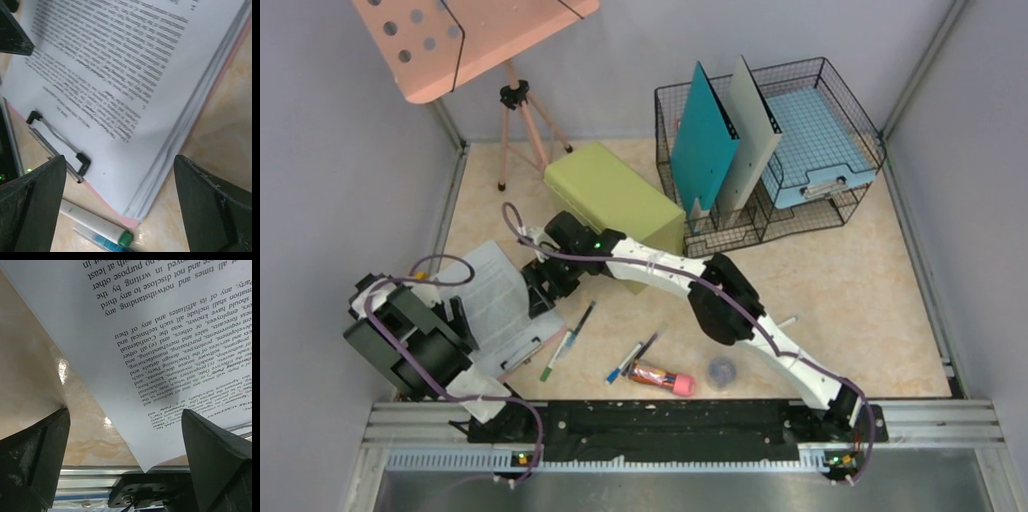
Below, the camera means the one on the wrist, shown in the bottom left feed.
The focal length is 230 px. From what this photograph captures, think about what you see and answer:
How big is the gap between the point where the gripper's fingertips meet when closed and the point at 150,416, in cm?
2.6

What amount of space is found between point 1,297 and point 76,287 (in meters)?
0.031

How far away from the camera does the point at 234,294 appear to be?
0.106m

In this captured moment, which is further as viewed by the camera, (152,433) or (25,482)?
(152,433)

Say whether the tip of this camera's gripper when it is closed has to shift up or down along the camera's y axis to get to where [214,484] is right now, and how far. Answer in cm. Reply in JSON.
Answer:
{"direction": "down", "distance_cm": 2.1}

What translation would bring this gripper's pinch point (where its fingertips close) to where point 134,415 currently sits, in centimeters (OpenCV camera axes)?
(0.7, 0.1, 1.3)

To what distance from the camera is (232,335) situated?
12.4 centimetres

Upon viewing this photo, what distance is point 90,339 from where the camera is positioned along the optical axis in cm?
11.3

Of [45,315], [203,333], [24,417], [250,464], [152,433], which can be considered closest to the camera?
[250,464]

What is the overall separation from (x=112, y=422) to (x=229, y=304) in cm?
10.5

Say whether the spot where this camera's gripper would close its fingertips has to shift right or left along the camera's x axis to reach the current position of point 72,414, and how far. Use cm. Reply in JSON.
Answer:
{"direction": "left", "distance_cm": 3.5}

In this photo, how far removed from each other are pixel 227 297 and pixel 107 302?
0.057 m

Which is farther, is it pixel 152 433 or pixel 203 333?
pixel 152 433

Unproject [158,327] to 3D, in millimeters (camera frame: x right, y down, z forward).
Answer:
(16, -29, 114)

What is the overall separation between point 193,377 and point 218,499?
2.89 inches

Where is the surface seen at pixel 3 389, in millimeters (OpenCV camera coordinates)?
(-69, 2, 125)

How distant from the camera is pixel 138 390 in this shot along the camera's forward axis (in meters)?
0.146

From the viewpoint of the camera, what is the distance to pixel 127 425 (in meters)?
0.169

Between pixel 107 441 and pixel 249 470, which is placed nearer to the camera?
pixel 249 470

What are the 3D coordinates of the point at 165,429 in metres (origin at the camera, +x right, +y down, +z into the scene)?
(0.031, 0.034, 0.180)

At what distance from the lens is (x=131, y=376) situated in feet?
0.445

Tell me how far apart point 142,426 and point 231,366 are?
7.6cm

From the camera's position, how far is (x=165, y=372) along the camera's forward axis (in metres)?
0.136

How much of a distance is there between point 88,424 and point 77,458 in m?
0.050

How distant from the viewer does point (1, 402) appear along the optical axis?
0.132 meters

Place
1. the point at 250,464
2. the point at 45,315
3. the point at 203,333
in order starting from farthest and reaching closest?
the point at 203,333
the point at 45,315
the point at 250,464

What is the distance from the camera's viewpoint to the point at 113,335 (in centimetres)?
11.3
